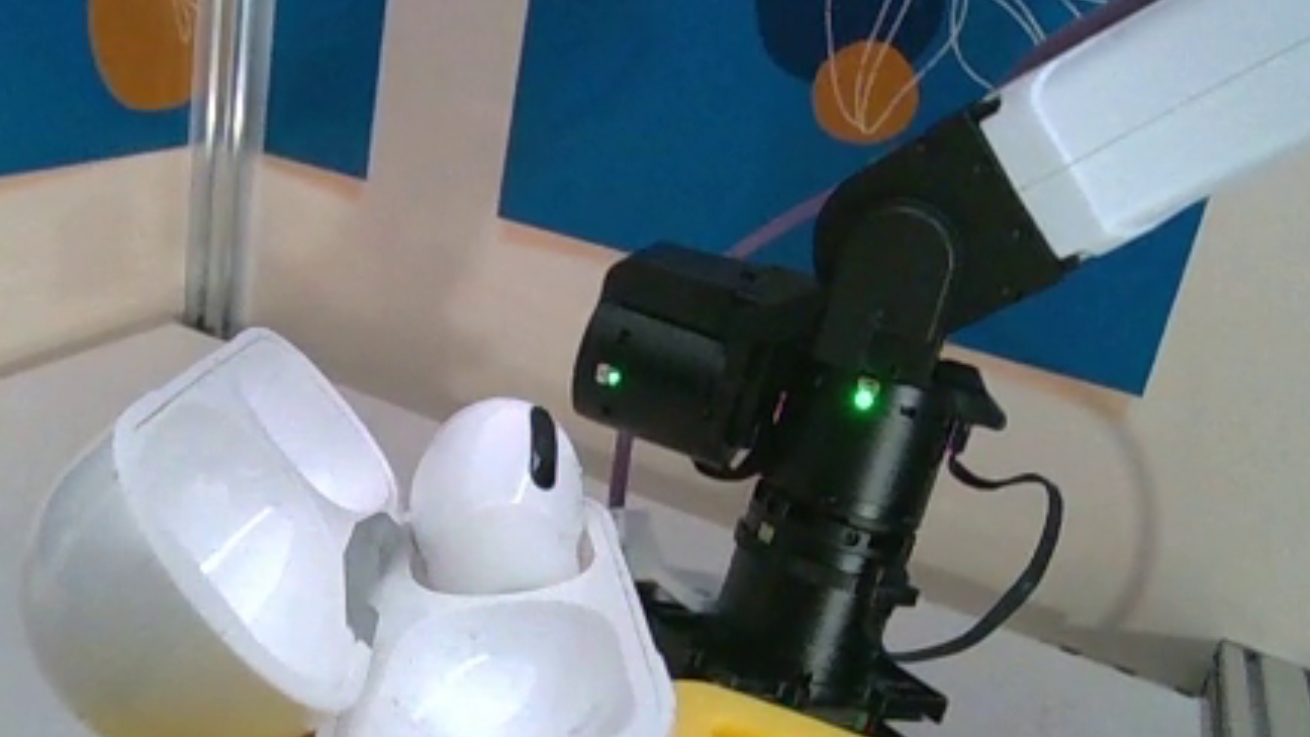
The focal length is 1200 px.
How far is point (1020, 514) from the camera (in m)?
0.713
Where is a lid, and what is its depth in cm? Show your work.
Pixel: (186, 562)
Endpoints: (120, 420), (317, 722)
Span in pixels = √((317 − 120)² + (722 − 420)²) = 361 px
Physical span ≈ 2.1 cm
Distance from the camera = focal length × physical span / span in pixels = 1200 × 2.1 / 361 = 7.0 cm
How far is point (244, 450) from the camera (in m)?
0.078
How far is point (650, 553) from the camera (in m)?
0.675
